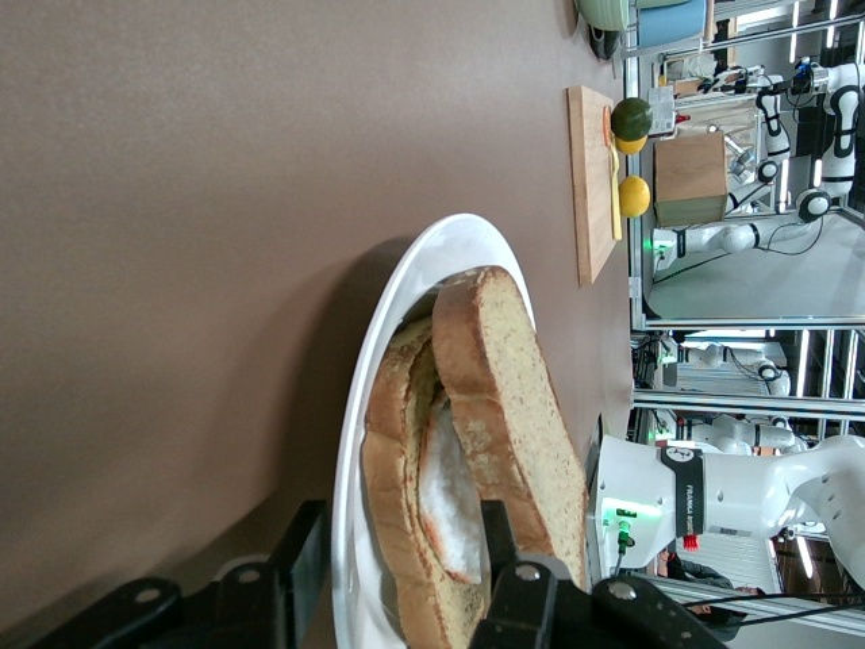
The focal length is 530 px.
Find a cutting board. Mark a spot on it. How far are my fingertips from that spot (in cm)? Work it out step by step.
Where the fingertips would meet: pixel (404, 528), depth ≈ 16.4 cm
Cutting board: pixel (589, 152), depth ≈ 65.5 cm
Ahead = object depth - fingertip depth = 65.5 - 16.4 = 49.1 cm
Right of the fingertips ≈ 20.2 cm
Down from the fingertips ≈ -28.6 cm
Total distance = sqrt(ahead^2 + right^2 + down^2) = sqrt(49.1^2 + 20.2^2 + (-28.6)^2) = 60.3 cm
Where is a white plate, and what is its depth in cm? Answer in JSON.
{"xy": [464, 242], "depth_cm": 22.8}
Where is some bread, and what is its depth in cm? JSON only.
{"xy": [491, 365], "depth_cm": 18.2}
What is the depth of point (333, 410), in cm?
19.3
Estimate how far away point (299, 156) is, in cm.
17.6
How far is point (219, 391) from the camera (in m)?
0.145
